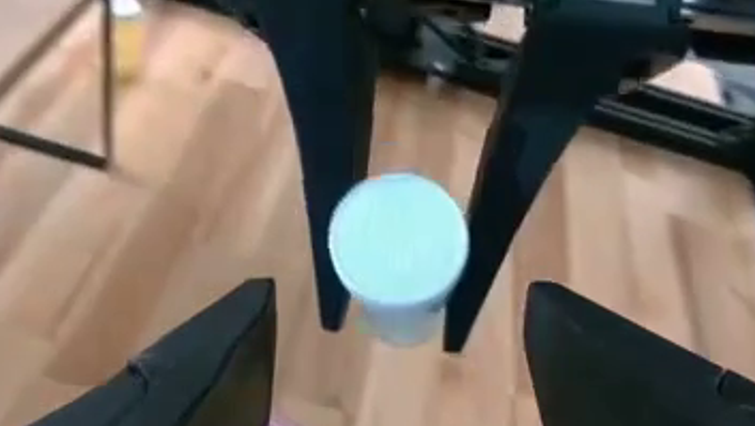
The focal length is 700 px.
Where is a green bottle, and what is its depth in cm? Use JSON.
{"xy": [398, 257], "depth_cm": 13.2}
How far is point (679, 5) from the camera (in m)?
0.145
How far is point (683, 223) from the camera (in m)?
0.578
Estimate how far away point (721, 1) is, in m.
0.144
